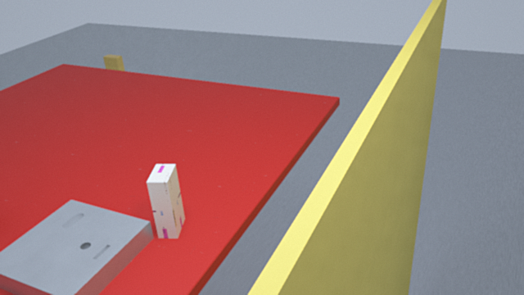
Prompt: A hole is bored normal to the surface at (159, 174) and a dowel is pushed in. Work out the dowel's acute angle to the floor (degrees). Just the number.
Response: 90

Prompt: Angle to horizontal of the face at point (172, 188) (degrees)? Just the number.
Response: 89

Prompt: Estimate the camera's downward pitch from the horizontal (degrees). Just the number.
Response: 29

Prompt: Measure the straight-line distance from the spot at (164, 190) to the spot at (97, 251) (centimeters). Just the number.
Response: 16.0

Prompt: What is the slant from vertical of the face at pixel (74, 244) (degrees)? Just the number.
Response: 90

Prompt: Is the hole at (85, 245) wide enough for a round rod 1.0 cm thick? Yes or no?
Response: yes

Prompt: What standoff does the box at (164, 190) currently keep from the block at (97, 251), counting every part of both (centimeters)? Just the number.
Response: 1.0

